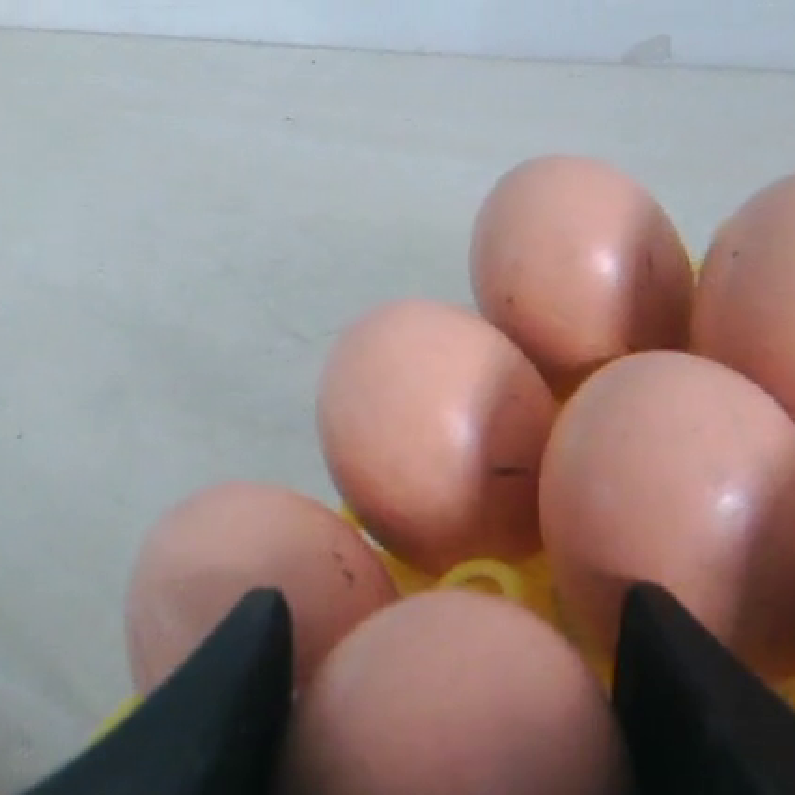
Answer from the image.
Input: Is the smooth orange-brown oval egg at 448,766 within a radius of 1 centimetre around the gripper fingertips? Format: JSON
Output: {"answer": false}
